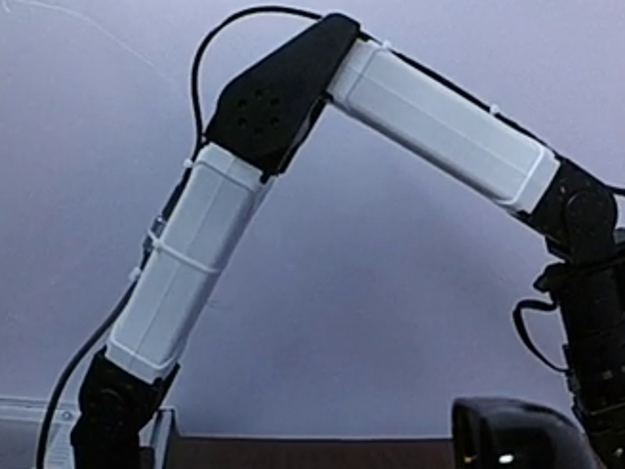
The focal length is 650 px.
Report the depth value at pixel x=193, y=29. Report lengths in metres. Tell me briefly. The distance from the camera to pixel x=193, y=29 is 0.706 metres.
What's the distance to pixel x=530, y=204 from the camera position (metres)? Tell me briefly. The photo places pixel x=530, y=204 at a depth of 0.459 metres.
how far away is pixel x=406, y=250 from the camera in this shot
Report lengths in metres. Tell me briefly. Judging by eye, pixel x=406, y=250 is 0.766 metres from the camera.
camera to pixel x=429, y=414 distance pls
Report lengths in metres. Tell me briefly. The distance between the lens and pixel x=429, y=414 is 0.796 metres.
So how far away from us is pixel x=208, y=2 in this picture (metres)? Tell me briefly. The camera's distance to pixel x=208, y=2 comes out to 0.704 metres.
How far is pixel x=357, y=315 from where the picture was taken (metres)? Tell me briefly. The distance from the camera to pixel x=357, y=315 is 0.767 metres.
